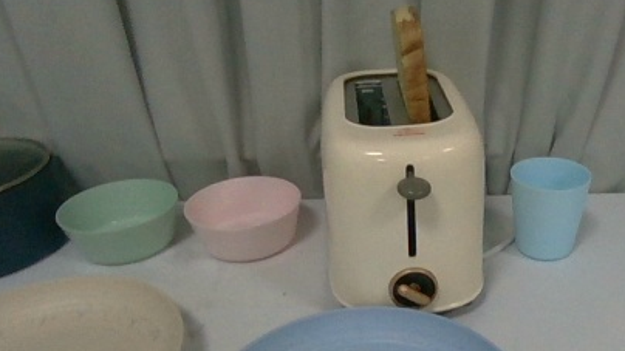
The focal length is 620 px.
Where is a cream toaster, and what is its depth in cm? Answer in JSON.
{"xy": [404, 181], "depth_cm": 44.7}
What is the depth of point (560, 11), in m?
0.586
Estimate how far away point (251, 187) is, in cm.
67.3
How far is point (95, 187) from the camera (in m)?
0.661
